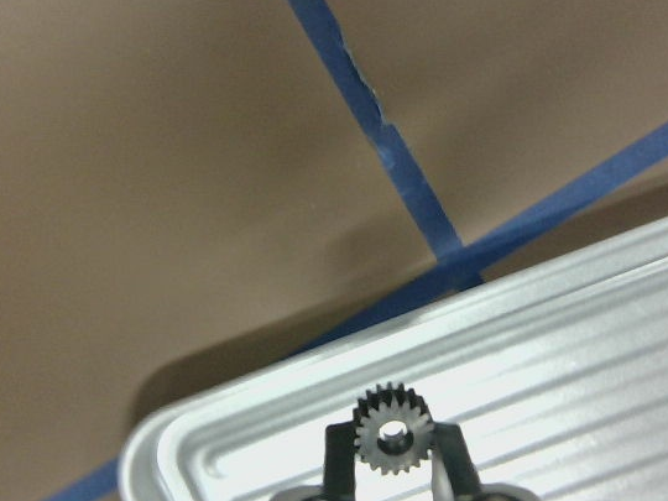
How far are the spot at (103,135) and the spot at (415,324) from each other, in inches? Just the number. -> 4.6
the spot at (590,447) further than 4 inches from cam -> Yes.
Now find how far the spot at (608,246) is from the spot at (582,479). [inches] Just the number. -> 3.4
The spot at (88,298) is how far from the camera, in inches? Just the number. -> 7.7
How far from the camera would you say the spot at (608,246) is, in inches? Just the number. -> 7.1
